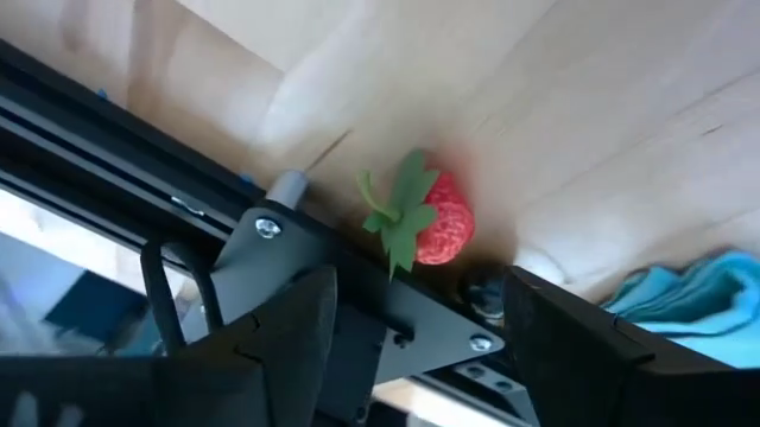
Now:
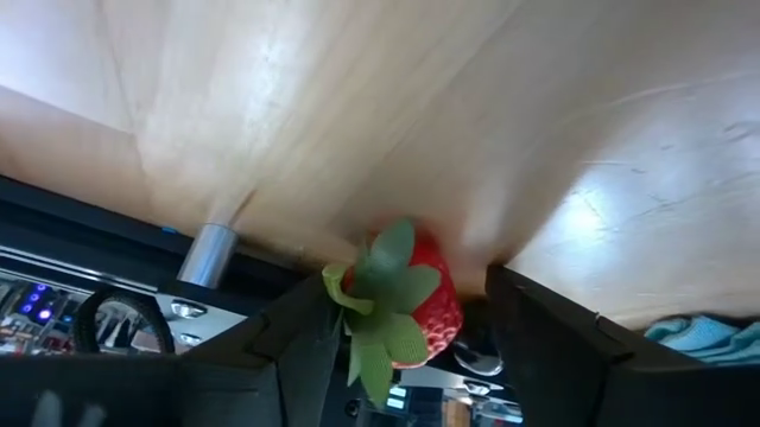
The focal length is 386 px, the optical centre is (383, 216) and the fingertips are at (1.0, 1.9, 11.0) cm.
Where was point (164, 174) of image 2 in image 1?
[282, 114]
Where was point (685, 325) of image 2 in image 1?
[644, 276]
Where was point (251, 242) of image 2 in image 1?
[315, 193]
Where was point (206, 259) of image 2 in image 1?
[283, 196]
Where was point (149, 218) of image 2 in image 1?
[236, 165]
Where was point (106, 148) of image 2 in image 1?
[251, 85]
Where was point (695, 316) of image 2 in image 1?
[651, 267]
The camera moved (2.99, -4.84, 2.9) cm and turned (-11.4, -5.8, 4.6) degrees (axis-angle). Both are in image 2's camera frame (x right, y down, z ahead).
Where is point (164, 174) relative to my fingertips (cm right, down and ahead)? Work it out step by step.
In image 1: (282, 114)
Lens distortion: small
With the camera's turn undone = (282, 114) rotated by (11.4, 5.8, -4.6) degrees = (306, 37)
Disparity in x = 306 - 164 = 142 px
Pixels from centre = 306 - 383 = -77 px
Depth = (focal length · move right - pixels from centre · move ahead) / disparity = (386 · 2.99 - (-77) · 2.9) / 142 = (1154.14 - (-223.3)) / 142 = 1377.44 / 142 = 9.7 cm
Right of the camera = (x - centre x) · depth / focal length = (164 - 383) · 9.7 / 386 = -5.5 cm
Down from the camera = (y - centre y) · depth / focal length = (174 - 216) · 9.7 / 386 = -1.1 cm
Offset = (right, down, depth) - fingertips = (-5.5, -1.1, 9.7) - (1.0, 1.9, 11.0) = (-6.5, -3.0, -1.3) cm
Would the fingertips close on that exact spot? no
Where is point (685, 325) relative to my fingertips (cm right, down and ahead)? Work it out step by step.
In image 1: (644, 276)
Lens distortion: small
With the camera's turn undone = (644, 276) rotated by (11.4, 5.8, -4.6) degrees = (705, 176)
Disparity in y = 176 - 325 = -149 px
Pixels from centre = 176 - 216 = -40 px
Depth = (focal length · move down - pixels from centre · move ahead) / disparity = (386 · (-4.84) - (-40) · 2.9) / (-149) = (-1868.24 - (-116)) / (-149) = -1752.24 / (-149) = 11.8 cm
Right of the camera ≈ 9.4 cm
Down from the camera ≈ 3.4 cm
Offset = (right, down, depth) - fingertips = (9.4, 3.4, 11.8) - (1.0, 1.9, 11.0) = (8.4, 1.5, 0.8) cm
Would the fingertips close on that exact spot? no
